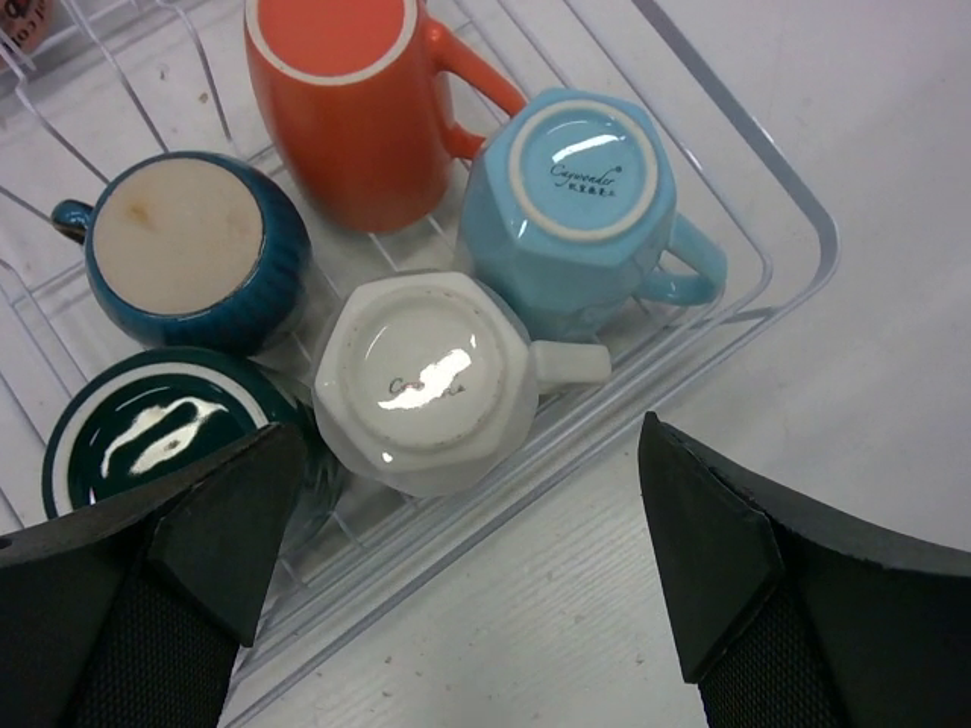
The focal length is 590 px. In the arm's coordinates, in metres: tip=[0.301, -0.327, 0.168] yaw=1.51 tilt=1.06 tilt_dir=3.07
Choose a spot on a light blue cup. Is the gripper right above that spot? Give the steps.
Light blue cup: pixel (568, 226)
Where the gripper would land: (463, 470)
Error right in the picture ≈ 0.031 m
Error up in the picture ≈ 0.072 m
Picture right, in the arm's axes = (cos(yaw), sin(yaw)) = (cos(1.51), sin(1.51)) = (0.061, 0.998)
Picture up, in the arm's axes = (-sin(yaw), cos(yaw)) = (-0.998, 0.061)
Move = error right × picture right + error up × picture up = 0.031 × (0.061, 0.998) + 0.072 × (-0.998, 0.061) = (-0.070, 0.035) m
Target = tip + move = (0.301, -0.327) + (-0.070, 0.035) = (0.231, -0.292) m
Length of the move = √((-0.070)² + 0.035²) = 0.078 m
Lined up (within 0.02 m)? 0.078 ≥ 0.02, so no
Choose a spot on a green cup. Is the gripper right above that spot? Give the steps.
Green cup: pixel (170, 405)
Where the gripper would land: (463, 470)
Error right in the picture ≈ -0.094 m
Error up in the picture ≈ 0.020 m
Picture right, in the arm's axes = (cos(yaw), sin(yaw)) = (cos(1.51), sin(1.51)) = (0.061, 0.998)
Picture up, in the arm's axes = (-sin(yaw), cos(yaw)) = (-0.998, 0.061)
Move = error right × picture right + error up × picture up = -0.094 × (0.061, 0.998) + 0.020 × (-0.998, 0.061) = (-0.026, -0.093) m
Target = tip + move = (0.301, -0.327) + (-0.026, -0.093) = (0.275, -0.420) m
Length of the move = √((-0.026)² + (-0.093)²) = 0.097 m
Lined up (within 0.02 m)? 0.097 ≥ 0.02, so no
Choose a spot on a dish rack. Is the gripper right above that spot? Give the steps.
Dish rack: pixel (132, 79)
Where the gripper would land: (463, 470)
Error right in the picture ≈ -0.186 m
Error up in the picture ≈ 0.215 m
Picture right, in the arm's axes = (cos(yaw), sin(yaw)) = (cos(1.51), sin(1.51)) = (0.061, 0.998)
Picture up, in the arm's axes = (-sin(yaw), cos(yaw)) = (-0.998, 0.061)
Move = error right × picture right + error up × picture up = -0.186 × (0.061, 0.998) + 0.215 × (-0.998, 0.061) = (-0.226, -0.173) m
Target = tip + move = (0.301, -0.327) + (-0.226, -0.173) = (0.075, -0.500) m
Length of the move = √((-0.226)² + (-0.173)²) = 0.285 m
Lined up (within 0.02 m)? 0.285 ≥ 0.02, so no
